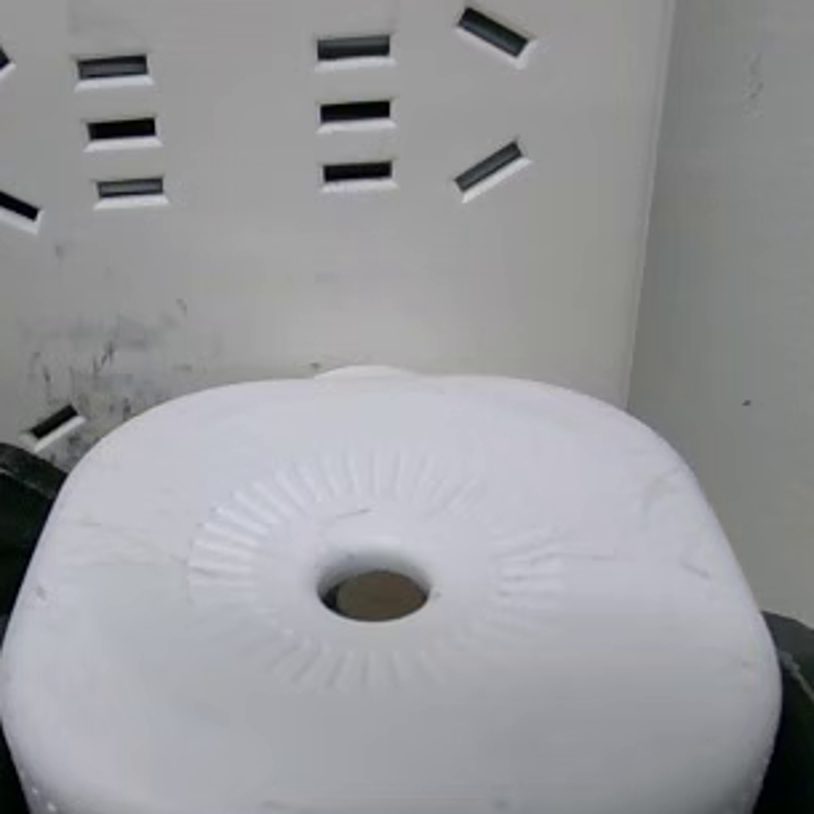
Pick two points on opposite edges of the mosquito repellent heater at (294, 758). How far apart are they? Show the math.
True span ≈ 5.0 cm
Opposite edges: (14, 750), (761, 773)
Apparent span = √((761 - 14)² + (773 - 750)²) = 747 px
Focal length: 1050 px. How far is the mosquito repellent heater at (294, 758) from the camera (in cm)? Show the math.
Distance = focal length × true span / apparent span = 1050 × 5.0 / 747 = 7.0 cm
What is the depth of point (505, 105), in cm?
10.9
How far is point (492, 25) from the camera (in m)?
0.11
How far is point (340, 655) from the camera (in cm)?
7.4
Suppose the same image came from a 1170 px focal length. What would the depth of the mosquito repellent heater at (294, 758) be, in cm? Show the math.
Distance = focal length × true span / apparent span = 1170 × 5.0 / 747 = 7.8 cm
